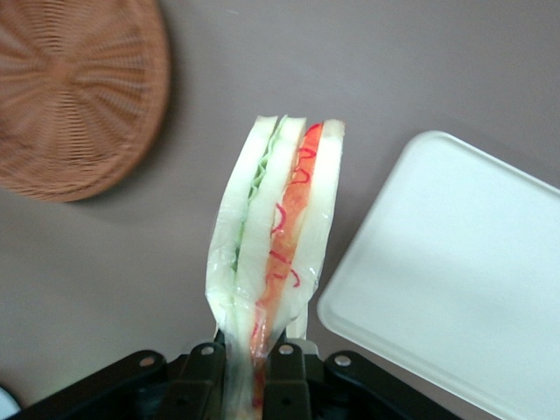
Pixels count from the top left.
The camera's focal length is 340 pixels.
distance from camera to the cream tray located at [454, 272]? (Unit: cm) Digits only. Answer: 39.2
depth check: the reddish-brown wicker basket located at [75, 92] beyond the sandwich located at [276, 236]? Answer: yes
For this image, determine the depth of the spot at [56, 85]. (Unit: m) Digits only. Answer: 0.402
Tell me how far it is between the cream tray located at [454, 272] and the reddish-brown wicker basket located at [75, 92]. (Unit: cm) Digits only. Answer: 49.3
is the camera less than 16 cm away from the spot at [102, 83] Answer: no
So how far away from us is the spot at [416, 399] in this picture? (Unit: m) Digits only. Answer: 0.092
